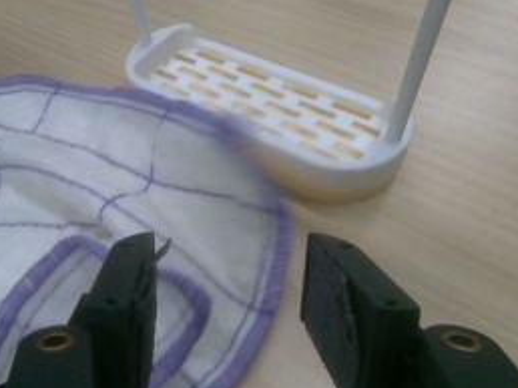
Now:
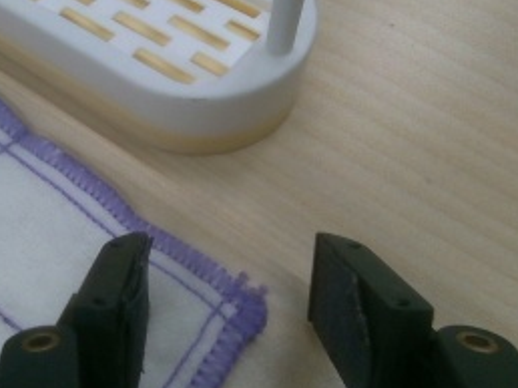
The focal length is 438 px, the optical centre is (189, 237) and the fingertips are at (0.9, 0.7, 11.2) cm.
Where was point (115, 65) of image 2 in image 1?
[291, 150]
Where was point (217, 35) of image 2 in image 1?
[347, 131]
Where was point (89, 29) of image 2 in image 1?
[268, 130]
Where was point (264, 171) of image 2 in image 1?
[385, 211]
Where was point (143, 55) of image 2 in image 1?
[304, 145]
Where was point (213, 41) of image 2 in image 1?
[345, 135]
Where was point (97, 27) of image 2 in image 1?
[272, 129]
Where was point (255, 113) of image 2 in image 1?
[381, 176]
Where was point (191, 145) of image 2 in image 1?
[338, 197]
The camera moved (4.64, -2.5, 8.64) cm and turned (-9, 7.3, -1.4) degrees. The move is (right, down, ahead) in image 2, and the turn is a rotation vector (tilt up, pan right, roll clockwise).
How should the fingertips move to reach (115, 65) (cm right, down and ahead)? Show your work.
In image 1: (291, 150)
Lens distortion: small
Without the rotation = (291, 150) rotated by (9, -7.3, 1.4) degrees = (240, 80)
Parallax in x = 240 - 115 = 125 px
Pixels from centre = 240 - 189 = 51 px
Depth = (focal length * move right - pixels from centre * move ahead) / parallax = (438 * 4.64 - 51 * 8.64) / 125 = (2032.32 - 440.64) / 125 = 1591.68 / 125 = 12.7 cm
Right of the camera = (x - centre x) * depth / focal length = (115 - 189) * 12.7 / 438 = -2.1 cm
Down from the camera = (y - centre y) * depth / focal length = (65 - 237) * 12.7 / 438 = -5.0 cm
From the fingertips = (right, down, depth) - fingertips = (-2.1, -5.0, 12.7) - (0.9, 0.7, 11.2) = (-3.0, -5.7, 1.5) cm
If I closed now, would that point be between the fingertips? no
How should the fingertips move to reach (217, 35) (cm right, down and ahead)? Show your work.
In image 1: (347, 131)
Lens distortion: small
Without the rotation = (347, 131) rotated by (9, -7.3, 1.4) degrees = (296, 64)
Parallax in x = 296 - 217 = 79 px
Pixels from centre = 296 - 189 = 107 px
Depth = (focal length * move right - pixels from centre * move ahead) / parallax = (438 * 4.64 - 107 * 8.64) / 79 = (2032.32 - 924.48) / 79 = 1107.84 / 79 = 14.0 cm
Right of the camera = (x - centre x) * depth / focal length = (217 - 189) * 14.0 / 438 = 0.9 cm
Down from the camera = (y - centre y) * depth / focal length = (35 - 237) * 14.0 / 438 = -6.5 cm
From the fingertips = (right, down, depth) - fingertips = (0.9, -6.5, 14.0) - (0.9, 0.7, 11.2) = (0.0, -7.2, 2.8) cm
If I closed now, would that point be between the fingertips? no
